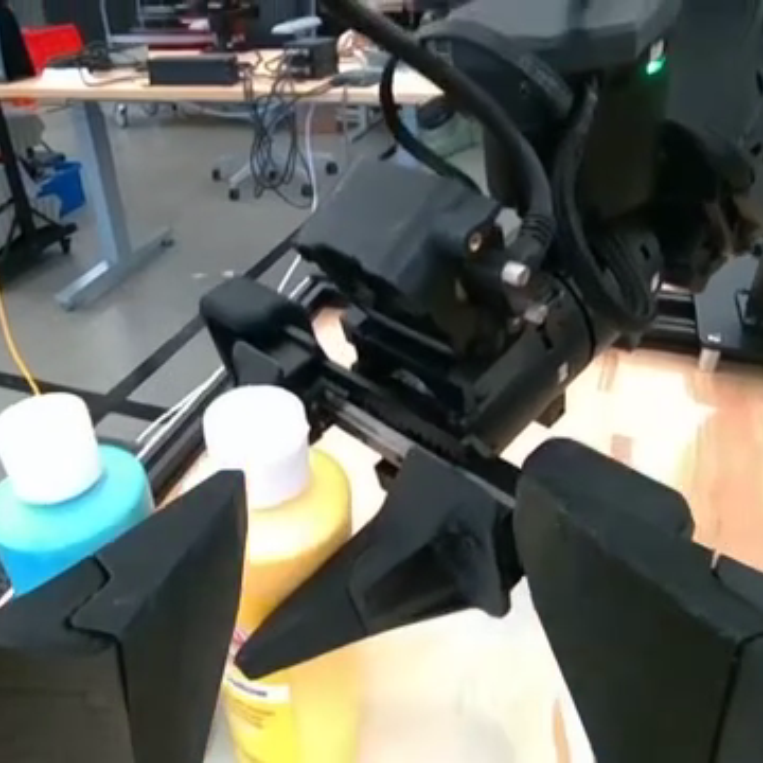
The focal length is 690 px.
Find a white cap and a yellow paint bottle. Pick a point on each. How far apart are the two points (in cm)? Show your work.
White cap: pixel (43, 433), depth ≈ 19.1 cm
Yellow paint bottle: pixel (291, 711), depth ≈ 21.9 cm
Gap in the image plane ≈ 11.4 cm
Depth gap = 21.9 - 19.1 = 2.8 cm
Straight-line distance = sqrt(gap in the image plane^2 + depth gap^2) = sqrt(11.4^2 + 2.8^2) = 11.7 cm
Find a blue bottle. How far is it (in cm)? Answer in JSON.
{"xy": [71, 499], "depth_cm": 19.7}
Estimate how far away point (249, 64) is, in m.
1.979
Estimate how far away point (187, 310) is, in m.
2.466
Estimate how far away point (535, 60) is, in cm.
18.7
